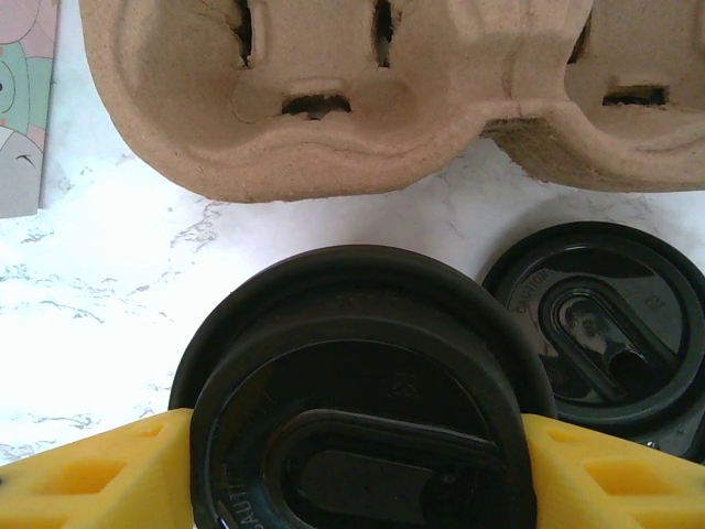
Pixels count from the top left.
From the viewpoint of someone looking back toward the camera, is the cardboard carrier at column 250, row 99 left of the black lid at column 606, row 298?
No

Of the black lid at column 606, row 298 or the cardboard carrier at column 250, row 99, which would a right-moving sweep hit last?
The black lid

